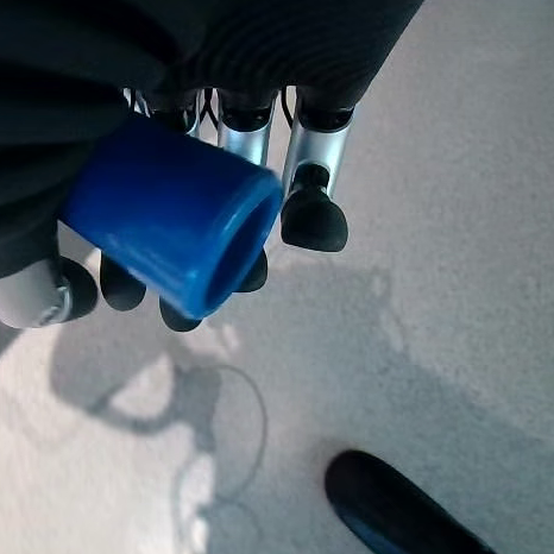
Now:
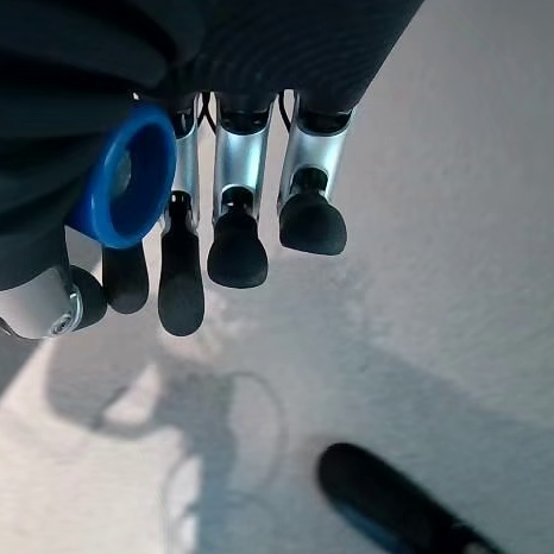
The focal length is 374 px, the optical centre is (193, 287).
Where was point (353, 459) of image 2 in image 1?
[366, 468]
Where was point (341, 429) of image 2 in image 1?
[356, 435]
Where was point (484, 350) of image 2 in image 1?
[516, 362]
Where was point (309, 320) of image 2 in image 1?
[330, 314]
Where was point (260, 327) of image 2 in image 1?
[277, 316]
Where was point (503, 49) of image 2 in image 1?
[549, 57]
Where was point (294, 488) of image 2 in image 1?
[300, 491]
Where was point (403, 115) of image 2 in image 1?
[443, 113]
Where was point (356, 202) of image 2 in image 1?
[388, 196]
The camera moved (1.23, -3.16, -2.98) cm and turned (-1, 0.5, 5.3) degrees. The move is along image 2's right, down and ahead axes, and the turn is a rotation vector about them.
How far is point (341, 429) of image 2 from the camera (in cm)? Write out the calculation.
Same point in image 1: (356, 435)
Lens distortion: small
With the camera's turn undone = (356, 435) rotated by (1, -0.5, -5.3) degrees = (364, 412)
Disparity in x = 364 - 341 = 23 px
Pixels from centre = 364 - 193 = 171 px
Depth = (focal length · move right - pixels from centre · move ahead) / disparity = (374 · 1.23 - 171 · (-2.98)) / 23 = (460.02 - (-509.58)) / 23 = 969.6 / 23 = 42.2 cm
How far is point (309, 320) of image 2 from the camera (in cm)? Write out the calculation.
Same point in image 1: (330, 314)
Lens distortion: small
With the camera's turn undone = (330, 314) rotated by (1, -0.5, -5.3) degrees = (328, 295)
Disparity in y = 295 - 320 = -25 px
Pixels from centre = 295 - 287 = 8 px
Depth = (focal length · move down - pixels from centre · move ahead) / disparity = (374 · (-3.16) - 8 · (-2.98)) / (-25) = (-1181.84 - (-23.84)) / (-25) = -1158 / (-25) = 46.3 cm
